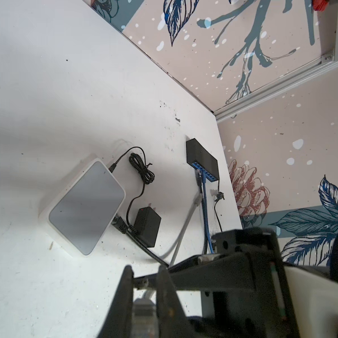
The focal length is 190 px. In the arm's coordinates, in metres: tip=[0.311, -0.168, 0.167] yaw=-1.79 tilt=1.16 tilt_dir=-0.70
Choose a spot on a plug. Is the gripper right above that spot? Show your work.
Plug: at (143, 307)
Spot straight below the gripper: (26, 274)
Gap right in the picture ≈ -0.013 m (measured parallel to the ground, though from here the point appears right of the landing spot)
Gap up in the picture ≈ -0.010 m
Picture right, in the arm's axes = (cos(yaw), sin(yaw)) = (cos(-1.79), sin(-1.79)) = (-0.217, -0.976)
Picture up, in the arm's axes = (-sin(yaw), cos(yaw)) = (0.976, -0.217)
Move = gap right × picture right + gap up × picture up = -0.013 × (-0.217, -0.976) + (-0.010) × (0.976, -0.217) = (-0.007, 0.015) m
Goal = tip + move = (0.311, -0.168) + (-0.007, 0.015) = (0.304, -0.153) m
Distance to move = √((-0.007)² + 0.015²) = 0.017 m
Lined up (within 0.02 m)? 0.017 < 0.02, so yes
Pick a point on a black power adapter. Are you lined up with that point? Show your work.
Black power adapter: at (148, 227)
Spot straight below the gripper: (26, 274)
Gap right in the picture ≈ 0.150 m
Gap up in the picture ≈ 0.059 m
Picture right, in the arm's axes = (cos(yaw), sin(yaw)) = (cos(-1.79), sin(-1.79)) = (-0.217, -0.976)
Picture up, in the arm's axes = (-sin(yaw), cos(yaw)) = (0.976, -0.217)
Move = gap right × picture right + gap up × picture up = 0.150 × (-0.217, -0.976) + 0.059 × (0.976, -0.217) = (0.025, -0.159) m
Goal = tip + move = (0.311, -0.168) + (0.025, -0.159) = (0.336, -0.327) m
Distance to move = √(0.025² + (-0.159)²) = 0.161 m
Lined up (within 0.02 m)? 0.161 ≥ 0.02, so no
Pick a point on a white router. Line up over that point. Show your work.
White router: at (85, 208)
Spot straight below the gripper: (26, 274)
Gap right in the picture ≈ 0.040 m
Gap up in the picture ≈ 0.066 m
Picture right, in the arm's axes = (cos(yaw), sin(yaw)) = (cos(-1.79), sin(-1.79)) = (-0.217, -0.976)
Picture up, in the arm's axes = (-sin(yaw), cos(yaw)) = (0.976, -0.217)
Move = gap right × picture right + gap up × picture up = 0.040 × (-0.217, -0.976) + 0.066 × (0.976, -0.217) = (0.056, -0.053) m
Goal = tip + move = (0.311, -0.168) + (0.056, -0.053) = (0.367, -0.221) m
Distance to move = √(0.056² + (-0.053)²) = 0.077 m
Lined up before the move (within 0.02 m)? 0.077 ≥ 0.02, so no
